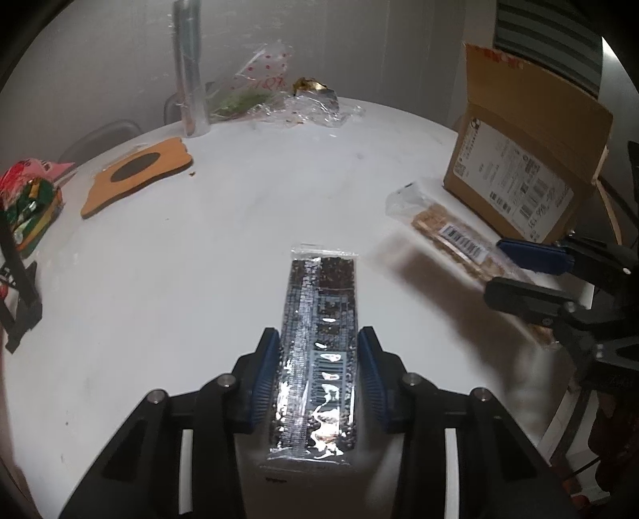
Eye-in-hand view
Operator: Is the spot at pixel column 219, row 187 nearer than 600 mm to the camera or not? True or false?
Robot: true
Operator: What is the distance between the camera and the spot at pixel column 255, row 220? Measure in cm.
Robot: roughly 20.0 cm
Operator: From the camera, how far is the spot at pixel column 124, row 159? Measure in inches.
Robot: roughly 12.2 in
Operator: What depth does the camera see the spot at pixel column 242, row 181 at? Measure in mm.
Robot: roughly 245 mm
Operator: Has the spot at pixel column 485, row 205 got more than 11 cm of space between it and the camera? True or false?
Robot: true
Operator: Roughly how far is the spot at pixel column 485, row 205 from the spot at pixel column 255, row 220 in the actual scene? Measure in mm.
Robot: roughly 234 mm
